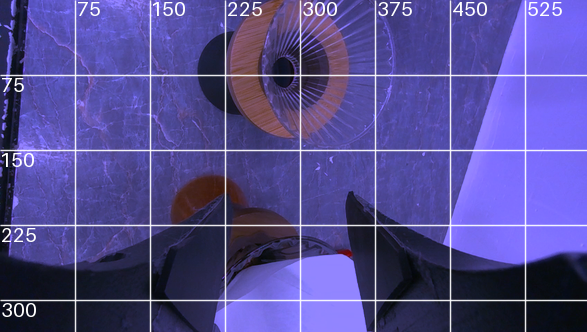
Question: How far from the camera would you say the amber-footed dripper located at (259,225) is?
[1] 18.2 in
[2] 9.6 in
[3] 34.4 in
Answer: [2]

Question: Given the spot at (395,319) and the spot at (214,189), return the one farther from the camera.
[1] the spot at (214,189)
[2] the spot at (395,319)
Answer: [1]

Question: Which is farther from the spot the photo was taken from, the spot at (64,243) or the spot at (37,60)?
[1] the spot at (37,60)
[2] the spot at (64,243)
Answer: [2]

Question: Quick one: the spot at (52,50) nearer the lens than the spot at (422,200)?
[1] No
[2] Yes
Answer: [2]

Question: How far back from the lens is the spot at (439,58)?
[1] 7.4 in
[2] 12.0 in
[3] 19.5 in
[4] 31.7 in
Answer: [3]

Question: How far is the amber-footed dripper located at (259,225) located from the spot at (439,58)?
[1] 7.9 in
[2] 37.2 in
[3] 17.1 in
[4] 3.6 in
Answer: [3]

